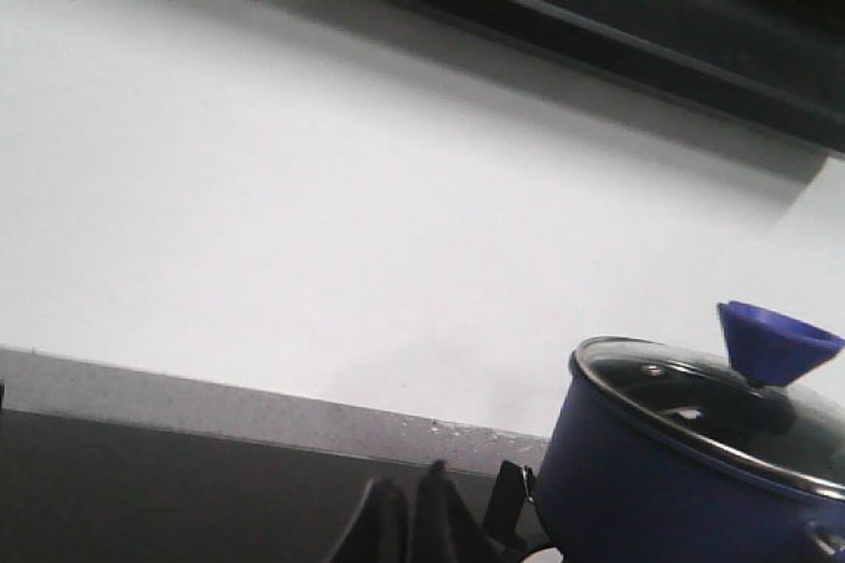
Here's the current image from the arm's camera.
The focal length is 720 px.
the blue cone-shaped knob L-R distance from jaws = right by 168 mm
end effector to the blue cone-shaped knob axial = 206 mm
